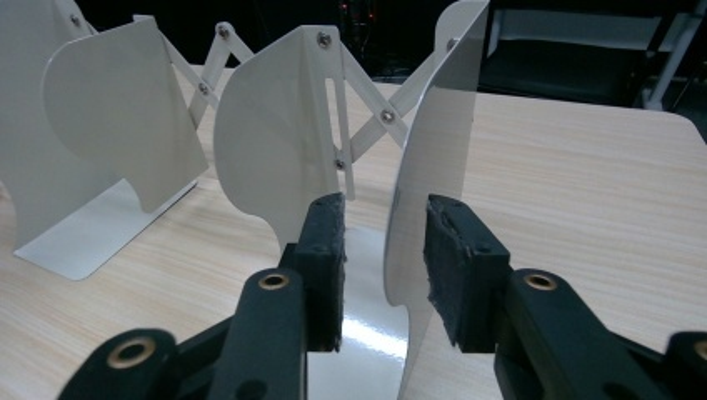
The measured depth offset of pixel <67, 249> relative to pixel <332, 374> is 9.5 cm.
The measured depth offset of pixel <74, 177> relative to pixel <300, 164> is 11.5 cm.
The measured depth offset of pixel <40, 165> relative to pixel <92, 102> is 6.6 cm.
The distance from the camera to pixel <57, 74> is 22.2 cm.
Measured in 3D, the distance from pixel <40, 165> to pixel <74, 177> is 2.9 cm.
